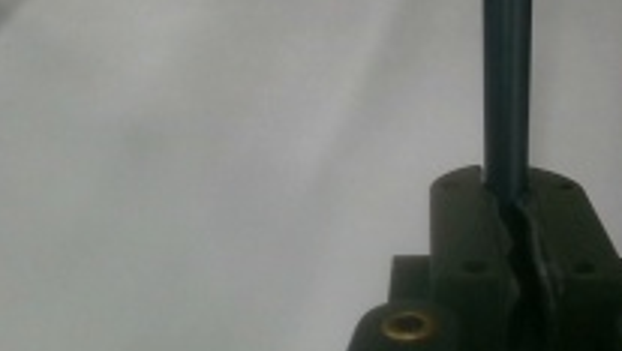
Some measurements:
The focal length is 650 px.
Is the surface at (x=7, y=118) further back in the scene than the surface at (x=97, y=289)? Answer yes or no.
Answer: yes
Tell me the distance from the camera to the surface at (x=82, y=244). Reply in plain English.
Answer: About 18.4cm from the camera.
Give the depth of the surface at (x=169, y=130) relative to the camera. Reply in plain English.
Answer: The surface at (x=169, y=130) sits about 20.5cm away.
